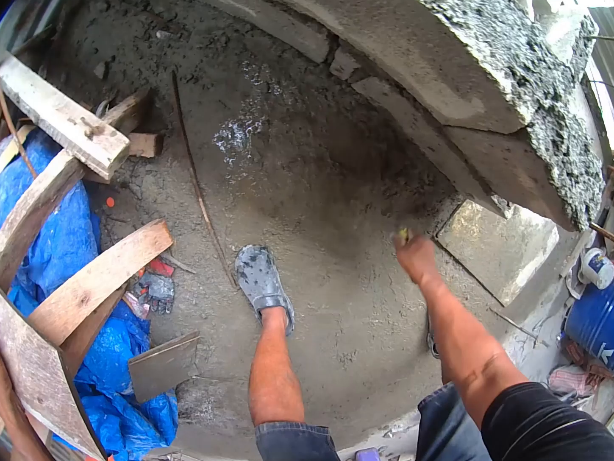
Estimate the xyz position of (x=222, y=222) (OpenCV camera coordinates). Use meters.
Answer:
(-0.218, -0.022, 0.648)

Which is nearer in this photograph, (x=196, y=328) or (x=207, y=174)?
(x=207, y=174)

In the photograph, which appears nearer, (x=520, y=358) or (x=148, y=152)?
(x=148, y=152)

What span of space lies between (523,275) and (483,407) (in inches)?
37.99

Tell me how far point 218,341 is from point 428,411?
0.700 meters

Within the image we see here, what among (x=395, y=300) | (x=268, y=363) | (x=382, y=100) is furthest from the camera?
(x=395, y=300)

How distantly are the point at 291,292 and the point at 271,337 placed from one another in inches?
7.08

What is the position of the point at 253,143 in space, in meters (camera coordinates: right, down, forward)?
(-0.127, -0.201, 0.577)

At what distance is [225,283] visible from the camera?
0.722 metres

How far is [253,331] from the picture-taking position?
0.808 meters

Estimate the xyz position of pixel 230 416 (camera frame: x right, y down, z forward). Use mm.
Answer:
(-447, 981, 1099)

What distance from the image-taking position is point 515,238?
0.737 m

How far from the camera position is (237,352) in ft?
2.806

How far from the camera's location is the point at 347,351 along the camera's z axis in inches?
35.15

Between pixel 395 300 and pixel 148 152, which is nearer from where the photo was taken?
pixel 148 152

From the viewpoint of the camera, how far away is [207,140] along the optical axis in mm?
565

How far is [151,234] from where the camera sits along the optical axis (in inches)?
22.53

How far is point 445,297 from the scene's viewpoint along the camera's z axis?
388 millimetres

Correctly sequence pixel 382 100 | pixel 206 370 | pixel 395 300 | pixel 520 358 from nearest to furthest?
pixel 382 100 < pixel 395 300 < pixel 206 370 < pixel 520 358

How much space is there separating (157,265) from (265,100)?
0.538m

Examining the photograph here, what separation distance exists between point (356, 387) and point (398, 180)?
0.933 meters

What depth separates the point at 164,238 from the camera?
2.026 feet

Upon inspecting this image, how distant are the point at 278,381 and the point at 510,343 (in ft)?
4.707
